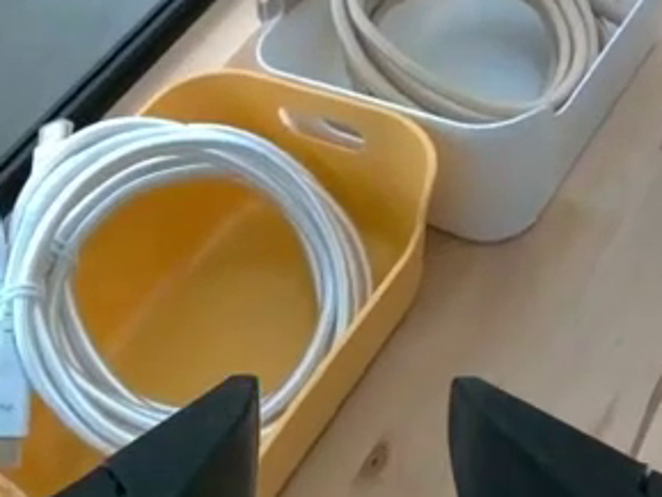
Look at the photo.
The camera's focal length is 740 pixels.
The white bin @ (x=612, y=56) sits 344 millimeters from the camera.
The camera is separated from the surface at (x=532, y=376) by 313 millimeters.
Seen from the camera, the orange bin @ (x=381, y=294) lies at a depth of 285 millimeters.
Measured from the camera, the farther of the surface at (x=658, y=234) and the surface at (x=239, y=493) is the surface at (x=658, y=234).
For the surface at (x=159, y=26) versus the surface at (x=60, y=28), the deeper object is the surface at (x=60, y=28).
Along the camera's viewing axis, the surface at (x=376, y=234) is 357 millimeters out.
The distance from the camera to the surface at (x=571, y=330) comes out to 323 millimeters.
